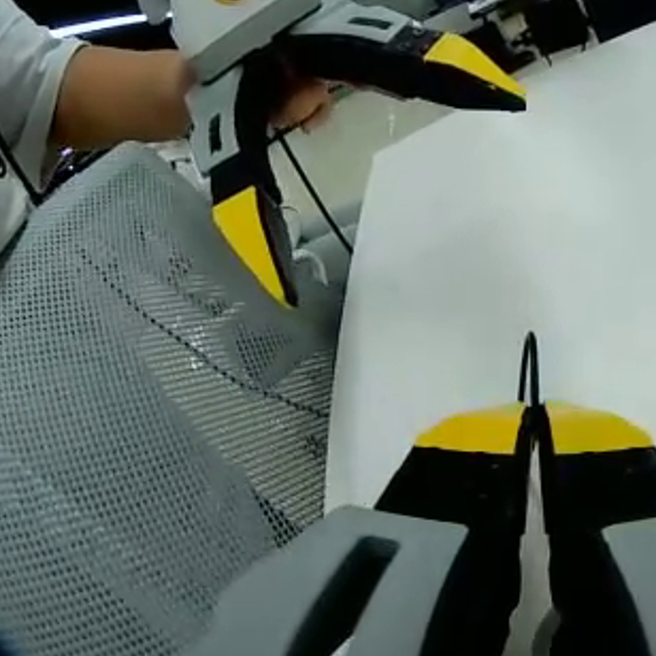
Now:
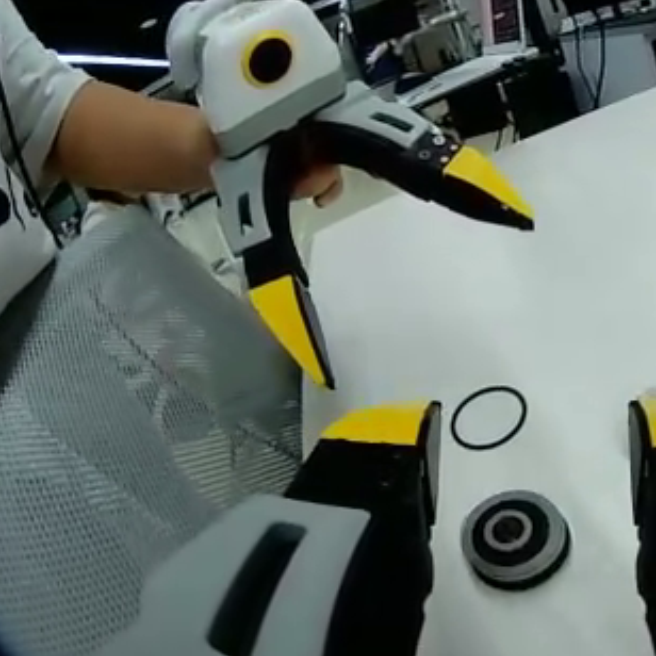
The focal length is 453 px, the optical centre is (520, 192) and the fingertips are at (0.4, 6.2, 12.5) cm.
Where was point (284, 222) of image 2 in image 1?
[258, 138]
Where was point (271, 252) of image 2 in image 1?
[238, 167]
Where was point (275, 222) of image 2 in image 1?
[246, 138]
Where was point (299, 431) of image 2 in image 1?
[327, 387]
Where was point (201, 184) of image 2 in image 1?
[184, 120]
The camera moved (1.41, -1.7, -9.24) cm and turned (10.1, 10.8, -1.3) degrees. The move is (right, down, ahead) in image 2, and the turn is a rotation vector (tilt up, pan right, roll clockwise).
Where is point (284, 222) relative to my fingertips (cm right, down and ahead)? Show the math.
Same point in image 1: (258, 138)
Lens distortion: noticeable, but triangulation still works here
Corrected for the turn = (258, 138) rotated by (-10.1, -10.8, 1.3) degrees = (132, 209)
Shift in x = 132 − 284 = -152 px
Pixels from centre = 132 − 520 = -388 px
Depth = (focal length × move right − pixels from centre × move ahead) / shift = (453 × 1.41 − (-388) × (-9.24)) / (-152) = (638.73 − 3585.12) / (-152) = -2946.39 / (-152) = 19.4 cm
Right of the camera ≈ -11.3 cm
Down from the camera ≈ 1.4 cm
Offset = (right, down, depth) − fingertips = (-11.3, 1.4, 19.4) − (0.4, 6.2, 12.5) = (-11.7, -4.8, 6.9) cm
Would closing now pinch that exact spot? no
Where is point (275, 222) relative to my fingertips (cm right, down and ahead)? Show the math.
Same point in image 1: (246, 138)
Lens distortion: noticeable, but triangulation still works here
Corrected for the turn = (246, 138) rotated by (-10.1, -10.8, 1.3) degrees = (116, 208)
Shift in x = 116 − 275 = -159 px
Pixels from centre = 116 − 520 = -404 px
Depth = (focal length × move right − pixels from centre × move ahead) / shift = (453 × 1.41 − (-404) × (-9.24)) / (-159) = (638.73 − 3732.96) / (-159) = -3094.23 / (-159) = 19.5 cm
Right of the camera ≈ -11.9 cm
Down from the camera ≈ 1.4 cm
Offset = (right, down, depth) − fingertips = (-11.9, 1.4, 19.5) − (0.4, 6.2, 12.5) = (-12.3, -4.8, 7.0) cm
Would closing now pinch that exact spot? no
